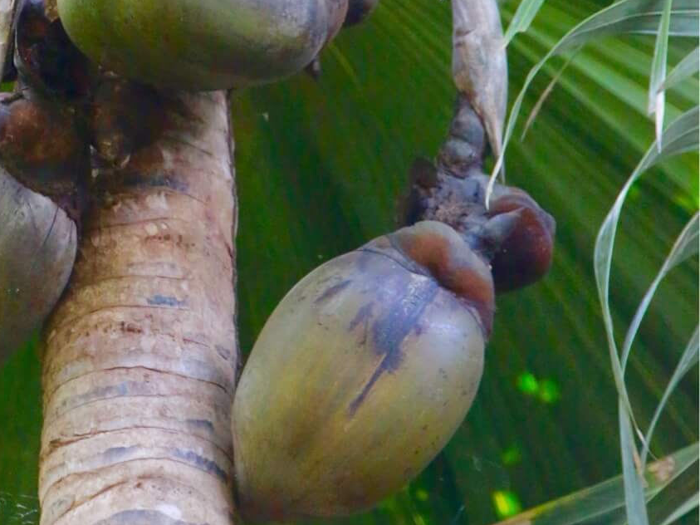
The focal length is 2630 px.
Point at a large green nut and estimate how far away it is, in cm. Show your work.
Position in the image: (361, 375)
Opposite edges: (249, 521), (462, 242)
Apparent span = √((462 - 249)² + (521 - 242)²) = 351 px
Real span ≈ 38.1 cm
Depth = focal length × real span / apparent span = 2630 × 38.1 / 351 = 285.5 cm
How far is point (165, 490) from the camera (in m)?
2.815
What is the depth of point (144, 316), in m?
2.941
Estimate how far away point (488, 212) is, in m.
3.055
